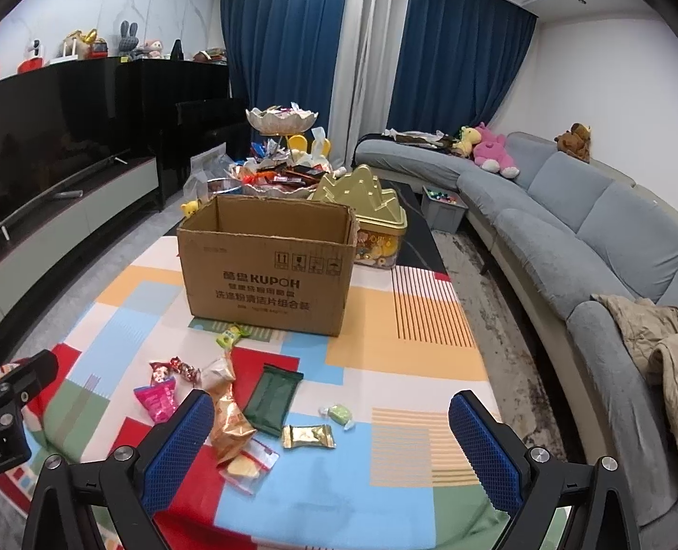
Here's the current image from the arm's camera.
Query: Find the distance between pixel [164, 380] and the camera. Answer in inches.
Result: Around 11.7 inches.
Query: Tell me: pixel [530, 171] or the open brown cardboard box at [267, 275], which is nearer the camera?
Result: The open brown cardboard box at [267, 275].
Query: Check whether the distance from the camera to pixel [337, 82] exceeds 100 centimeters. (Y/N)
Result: Y.
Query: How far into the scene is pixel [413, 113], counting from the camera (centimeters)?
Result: Around 241.6 centimeters.
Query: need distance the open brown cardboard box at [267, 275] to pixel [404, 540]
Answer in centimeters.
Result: Around 35.0 centimeters.
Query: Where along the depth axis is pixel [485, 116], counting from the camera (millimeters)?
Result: Around 2310 millimeters.
